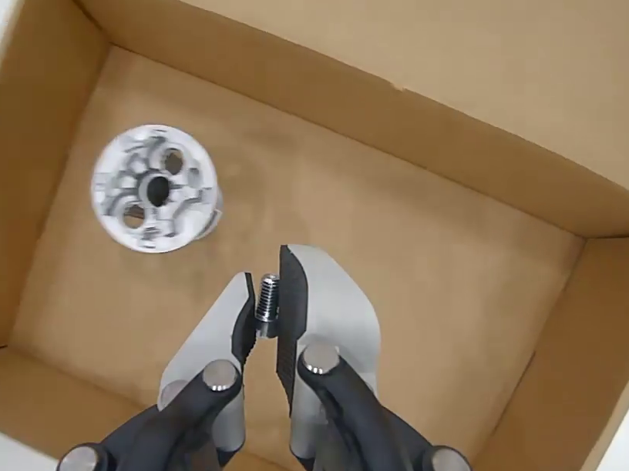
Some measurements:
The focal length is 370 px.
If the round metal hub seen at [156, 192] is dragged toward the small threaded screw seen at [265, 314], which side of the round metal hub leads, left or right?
right

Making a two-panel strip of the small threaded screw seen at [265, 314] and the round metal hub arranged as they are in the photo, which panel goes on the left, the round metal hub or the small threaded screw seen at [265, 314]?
the round metal hub

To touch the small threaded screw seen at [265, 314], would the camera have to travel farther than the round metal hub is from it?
no

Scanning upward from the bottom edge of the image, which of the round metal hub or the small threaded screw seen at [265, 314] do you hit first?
the small threaded screw

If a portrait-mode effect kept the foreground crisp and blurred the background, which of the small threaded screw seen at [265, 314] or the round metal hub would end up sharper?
the small threaded screw

